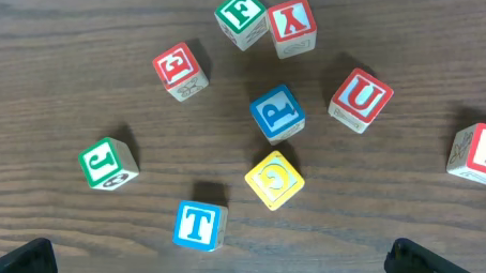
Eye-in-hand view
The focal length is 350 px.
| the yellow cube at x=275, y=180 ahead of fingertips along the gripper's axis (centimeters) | 13 |
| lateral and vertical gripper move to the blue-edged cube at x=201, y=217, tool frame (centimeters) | 1 to the left, 8 down |
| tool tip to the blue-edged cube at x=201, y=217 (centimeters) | 15 |
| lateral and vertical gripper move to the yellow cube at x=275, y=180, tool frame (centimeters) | 4 to the right, 6 down |
